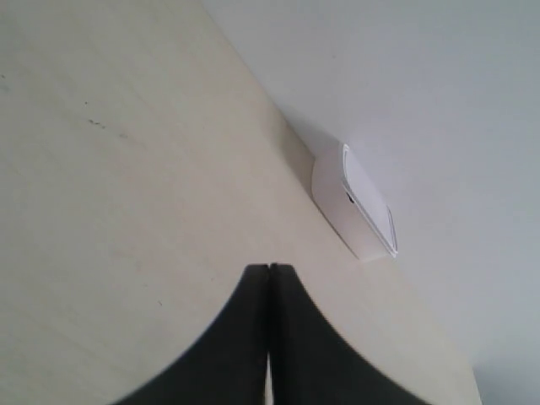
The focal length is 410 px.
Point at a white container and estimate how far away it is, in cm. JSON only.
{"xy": [349, 202], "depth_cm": 63.2}
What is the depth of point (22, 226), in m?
0.246
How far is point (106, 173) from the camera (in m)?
0.318
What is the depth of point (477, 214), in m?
0.769
